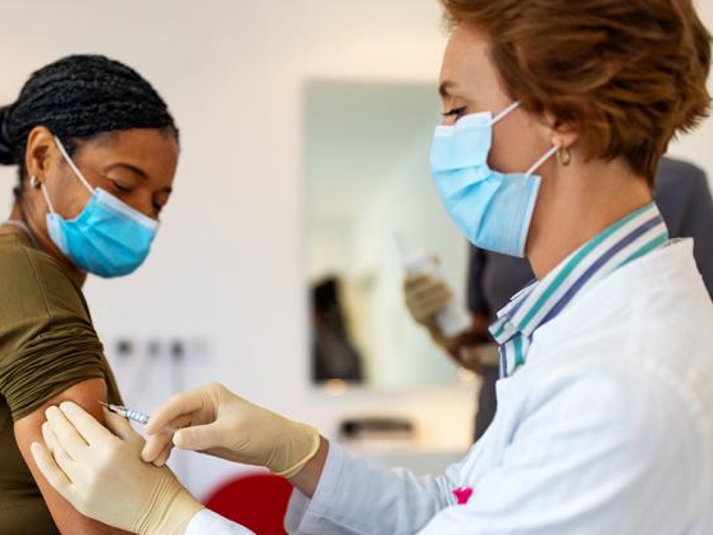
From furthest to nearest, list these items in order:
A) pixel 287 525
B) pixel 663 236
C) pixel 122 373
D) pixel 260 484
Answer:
pixel 122 373 → pixel 260 484 → pixel 287 525 → pixel 663 236

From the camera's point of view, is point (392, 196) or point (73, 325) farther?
point (392, 196)

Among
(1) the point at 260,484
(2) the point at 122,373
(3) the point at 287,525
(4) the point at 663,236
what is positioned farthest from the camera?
(2) the point at 122,373

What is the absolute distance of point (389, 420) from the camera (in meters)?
3.64

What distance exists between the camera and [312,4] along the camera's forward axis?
12.3 ft

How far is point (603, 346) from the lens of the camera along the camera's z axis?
931 mm

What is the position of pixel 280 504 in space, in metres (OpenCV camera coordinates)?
(-0.21, 0.67, 2.81)

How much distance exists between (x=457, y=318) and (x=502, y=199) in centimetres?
128

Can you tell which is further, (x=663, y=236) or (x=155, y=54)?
(x=155, y=54)

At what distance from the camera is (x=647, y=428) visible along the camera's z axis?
0.86 meters

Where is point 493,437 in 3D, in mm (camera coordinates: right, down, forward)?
(147, 182, 1085)

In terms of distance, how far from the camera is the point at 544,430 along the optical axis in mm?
900

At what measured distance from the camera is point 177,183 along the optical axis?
3578 mm

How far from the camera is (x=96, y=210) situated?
1.37 m

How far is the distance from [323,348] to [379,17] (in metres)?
1.27

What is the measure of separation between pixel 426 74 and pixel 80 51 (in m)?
1.30

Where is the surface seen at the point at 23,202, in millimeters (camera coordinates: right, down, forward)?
(-475, -92, 1412)

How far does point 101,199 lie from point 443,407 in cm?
258

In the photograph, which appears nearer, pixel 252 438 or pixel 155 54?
pixel 252 438

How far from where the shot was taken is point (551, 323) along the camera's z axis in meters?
1.05

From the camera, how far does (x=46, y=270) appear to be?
1168 mm

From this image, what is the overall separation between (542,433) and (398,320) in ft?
9.24

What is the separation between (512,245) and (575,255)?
0.09m
